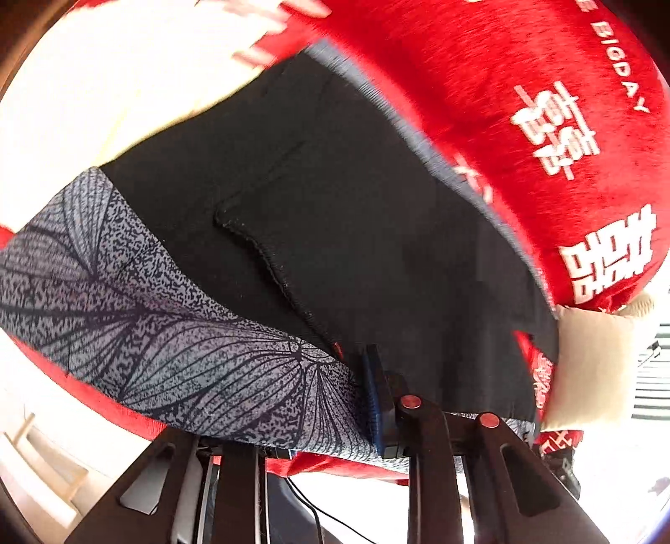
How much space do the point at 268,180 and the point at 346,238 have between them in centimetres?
7.0

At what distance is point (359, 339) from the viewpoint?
0.167 metres

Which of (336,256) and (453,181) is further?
(453,181)

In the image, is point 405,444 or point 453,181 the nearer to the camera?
point 405,444

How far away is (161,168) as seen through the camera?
4.99 inches

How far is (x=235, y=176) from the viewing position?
0.497 ft

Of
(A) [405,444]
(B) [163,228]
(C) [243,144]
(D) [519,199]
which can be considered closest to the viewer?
(A) [405,444]

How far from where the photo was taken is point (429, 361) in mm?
196

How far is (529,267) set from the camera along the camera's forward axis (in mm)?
401

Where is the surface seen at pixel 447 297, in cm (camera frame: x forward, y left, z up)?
(23.5, -10.6, -1.2)

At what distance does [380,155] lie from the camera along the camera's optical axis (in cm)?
23.0

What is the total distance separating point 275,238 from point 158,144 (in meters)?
0.111

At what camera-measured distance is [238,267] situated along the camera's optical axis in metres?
0.143

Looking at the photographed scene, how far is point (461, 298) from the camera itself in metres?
0.243

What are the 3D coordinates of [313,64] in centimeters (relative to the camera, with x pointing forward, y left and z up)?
(19.4, 2.5, 22.8)

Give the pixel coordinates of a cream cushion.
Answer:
(586, 368)

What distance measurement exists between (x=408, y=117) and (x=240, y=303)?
1.076 ft

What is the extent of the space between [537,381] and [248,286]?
1.890ft
